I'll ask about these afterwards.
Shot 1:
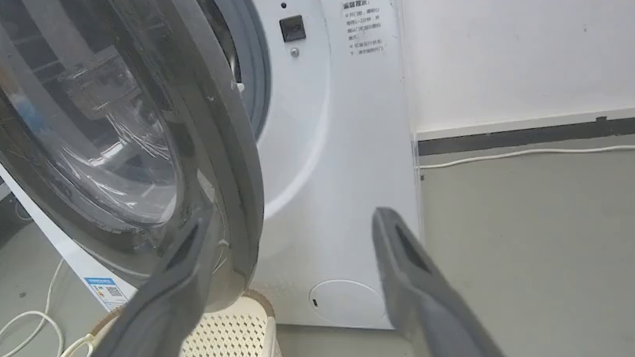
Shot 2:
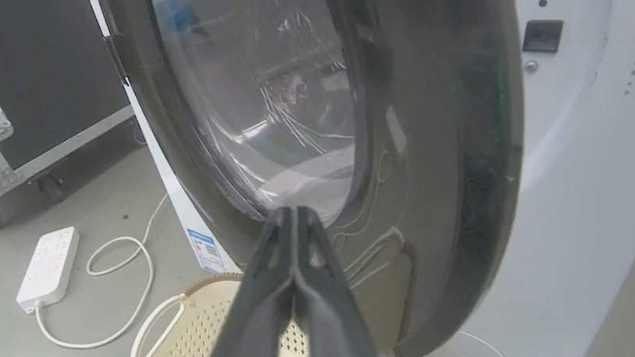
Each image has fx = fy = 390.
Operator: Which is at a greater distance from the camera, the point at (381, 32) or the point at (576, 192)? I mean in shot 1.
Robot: The point at (576, 192).
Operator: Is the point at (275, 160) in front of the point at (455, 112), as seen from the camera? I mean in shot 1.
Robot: Yes.
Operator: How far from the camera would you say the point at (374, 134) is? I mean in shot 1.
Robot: 399 millimeters.
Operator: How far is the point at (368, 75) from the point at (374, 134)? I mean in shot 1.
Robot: 61 millimeters.
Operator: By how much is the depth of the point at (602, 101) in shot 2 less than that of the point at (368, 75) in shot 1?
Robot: 97 millimeters.
